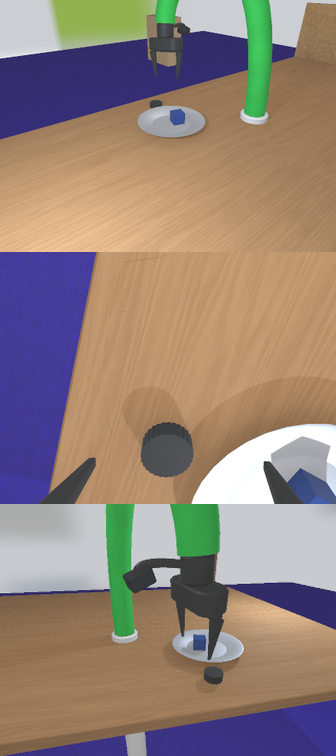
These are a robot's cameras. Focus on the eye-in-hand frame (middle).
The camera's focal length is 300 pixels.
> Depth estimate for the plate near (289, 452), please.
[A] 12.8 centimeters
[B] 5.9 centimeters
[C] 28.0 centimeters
C
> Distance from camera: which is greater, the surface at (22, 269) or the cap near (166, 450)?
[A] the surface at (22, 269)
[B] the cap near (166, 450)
A
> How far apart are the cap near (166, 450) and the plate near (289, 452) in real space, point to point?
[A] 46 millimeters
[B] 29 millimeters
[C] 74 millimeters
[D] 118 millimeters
D
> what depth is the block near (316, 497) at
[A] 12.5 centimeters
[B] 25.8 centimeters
B
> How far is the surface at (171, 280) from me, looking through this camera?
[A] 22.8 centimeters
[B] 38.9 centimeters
A
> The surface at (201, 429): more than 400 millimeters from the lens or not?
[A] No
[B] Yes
A
